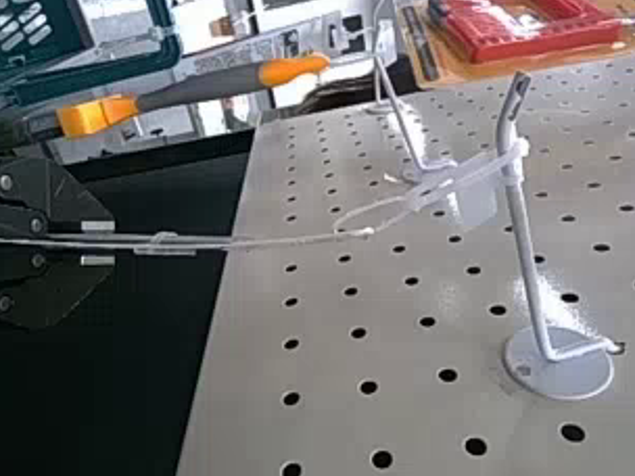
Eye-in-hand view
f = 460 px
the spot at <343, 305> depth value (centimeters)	21.2
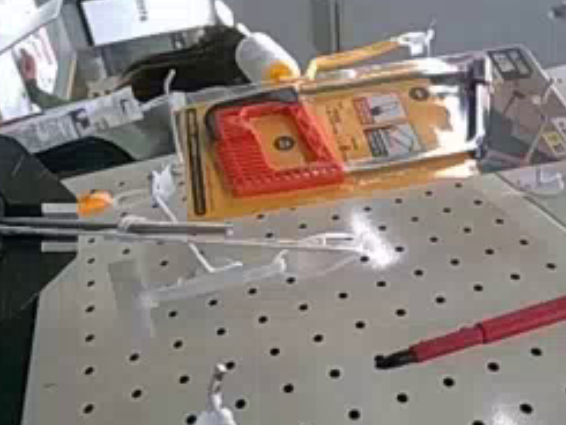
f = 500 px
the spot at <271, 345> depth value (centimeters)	31.9
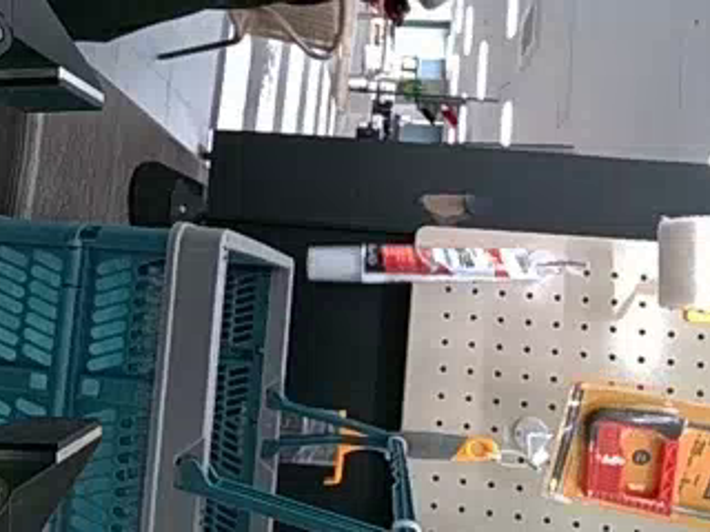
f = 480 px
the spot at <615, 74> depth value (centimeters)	293.5
